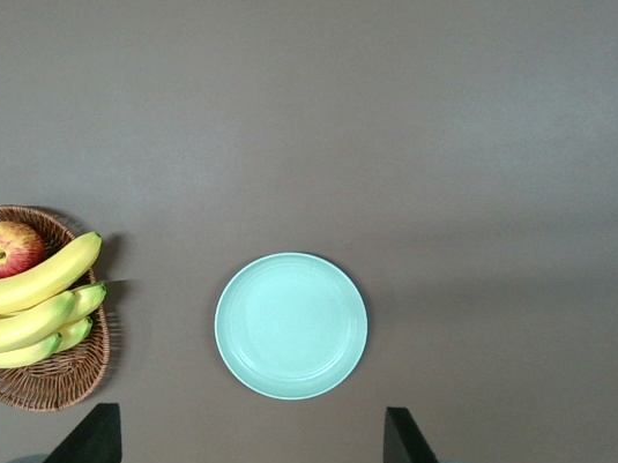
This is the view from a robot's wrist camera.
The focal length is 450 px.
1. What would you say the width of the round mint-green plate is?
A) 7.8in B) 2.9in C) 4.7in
A
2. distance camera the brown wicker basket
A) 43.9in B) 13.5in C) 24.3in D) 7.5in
C
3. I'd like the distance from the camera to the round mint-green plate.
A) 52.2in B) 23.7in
B
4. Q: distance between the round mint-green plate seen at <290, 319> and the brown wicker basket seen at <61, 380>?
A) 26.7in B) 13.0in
B
